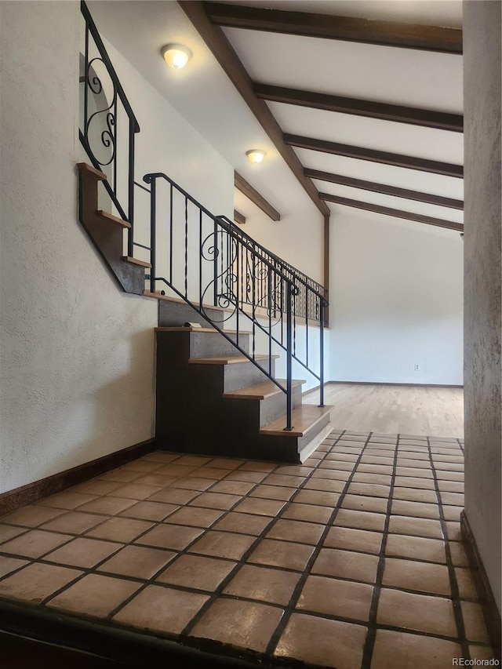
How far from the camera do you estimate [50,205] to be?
2.00 m

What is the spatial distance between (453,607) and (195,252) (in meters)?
3.86

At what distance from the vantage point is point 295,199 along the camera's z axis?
7.56 metres

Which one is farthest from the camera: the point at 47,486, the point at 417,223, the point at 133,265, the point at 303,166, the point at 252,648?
the point at 417,223

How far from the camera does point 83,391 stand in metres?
2.21

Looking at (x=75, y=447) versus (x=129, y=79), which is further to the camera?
(x=129, y=79)

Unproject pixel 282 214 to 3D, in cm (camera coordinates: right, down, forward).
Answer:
(63, -240, 862)

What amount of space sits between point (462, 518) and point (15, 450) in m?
1.82

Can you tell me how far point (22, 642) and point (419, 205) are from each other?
6.87 m

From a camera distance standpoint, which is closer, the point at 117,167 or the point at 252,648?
the point at 252,648

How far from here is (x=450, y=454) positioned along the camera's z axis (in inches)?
112

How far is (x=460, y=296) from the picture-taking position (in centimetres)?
760

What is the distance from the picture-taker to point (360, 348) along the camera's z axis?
27.1 feet

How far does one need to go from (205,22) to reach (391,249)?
232 inches

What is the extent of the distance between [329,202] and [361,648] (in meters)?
7.67

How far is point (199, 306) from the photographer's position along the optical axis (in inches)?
121

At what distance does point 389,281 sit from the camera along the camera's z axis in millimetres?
8086

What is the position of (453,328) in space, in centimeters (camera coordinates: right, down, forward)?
(364, -11, 773)

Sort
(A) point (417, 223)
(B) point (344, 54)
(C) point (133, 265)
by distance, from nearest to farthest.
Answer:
(C) point (133, 265) < (B) point (344, 54) < (A) point (417, 223)

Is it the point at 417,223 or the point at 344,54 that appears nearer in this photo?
the point at 344,54

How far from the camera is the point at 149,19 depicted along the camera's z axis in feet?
9.48

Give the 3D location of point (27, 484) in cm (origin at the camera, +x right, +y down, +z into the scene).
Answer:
(-97, 65, 187)

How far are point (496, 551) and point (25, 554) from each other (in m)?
1.42
